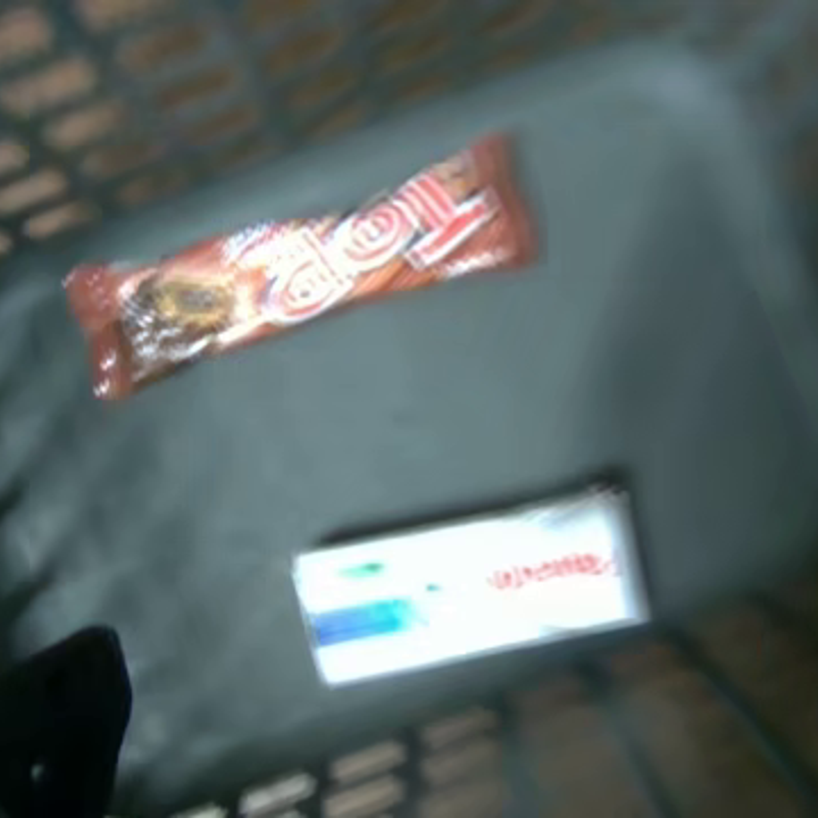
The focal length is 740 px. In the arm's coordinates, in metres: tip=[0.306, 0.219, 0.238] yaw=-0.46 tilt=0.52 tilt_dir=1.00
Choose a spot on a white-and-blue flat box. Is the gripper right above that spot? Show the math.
White-and-blue flat box: pixel (471, 582)
Where the gripper would land: (433, 526)
Offset right in the picture ≈ 0.015 m
Offset up in the picture ≈ -0.022 m
Picture right, in the arm's axes = (cos(yaw), sin(yaw)) = (cos(-0.46), sin(-0.46)) = (0.896, -0.444)
Picture up, in the arm's axes = (-sin(yaw), cos(yaw)) = (0.444, 0.896)
Move = offset right × picture right + offset up × picture up = 0.015 × (0.896, -0.444) + (-0.022) × (0.444, 0.896) = (0.004, -0.026) m
Goal = tip + move = (0.306, 0.219) + (0.004, -0.026) = (0.310, 0.193) m
Length of the move = √(0.004² + (-0.026)²) = 0.026 m
Lined up (within 0.02 m)? 0.026 ≥ 0.02, so no
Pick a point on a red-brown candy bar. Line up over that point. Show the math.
Red-brown candy bar: pixel (296, 260)
Where the gripper would land: (433, 526)
Offset right in the picture ≈ -0.058 m
Offset up in the picture ≈ 0.108 m
Picture right, in the arm's axes = (cos(yaw), sin(yaw)) = (cos(-0.46), sin(-0.46)) = (0.896, -0.444)
Picture up, in the arm's axes = (-sin(yaw), cos(yaw)) = (0.444, 0.896)
Move = offset right × picture right + offset up × picture up = -0.058 × (0.896, -0.444) + 0.108 × (0.444, 0.896) = (-0.004, 0.123) m
Goal = tip + move = (0.306, 0.219) + (-0.004, 0.123) = (0.302, 0.342) m
Length of the move = √((-0.004)² + 0.123²) = 0.123 m
Already lined up (within 0.02 m)? 0.123 ≥ 0.02, so no
